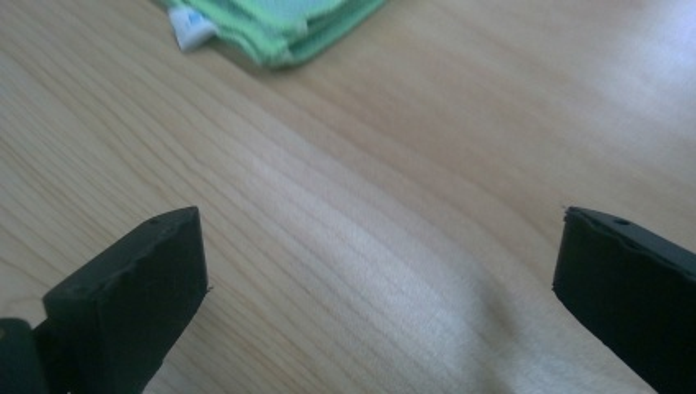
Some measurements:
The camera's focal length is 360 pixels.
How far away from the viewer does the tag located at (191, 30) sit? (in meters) Approx. 0.166 meters
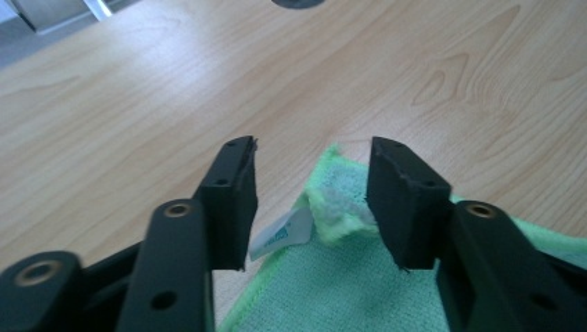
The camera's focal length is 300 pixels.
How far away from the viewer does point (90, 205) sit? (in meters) Approx. 0.157 meters
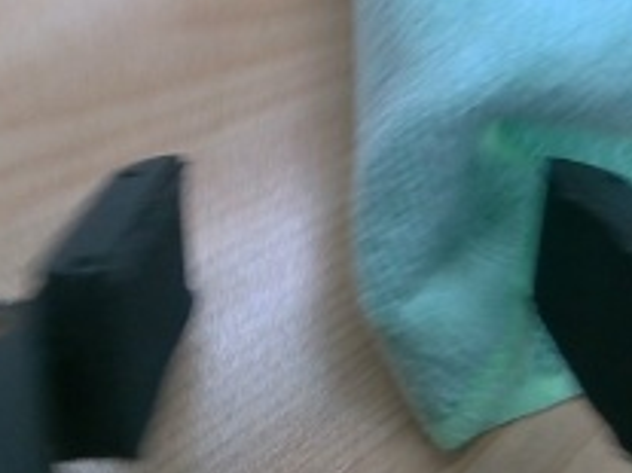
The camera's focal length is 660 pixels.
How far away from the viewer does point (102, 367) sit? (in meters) Approx. 0.074 meters
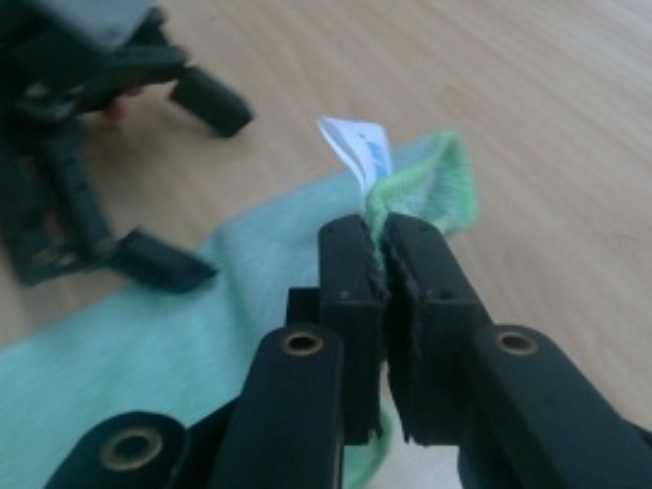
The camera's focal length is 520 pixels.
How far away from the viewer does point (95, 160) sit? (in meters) Approx. 0.282 meters
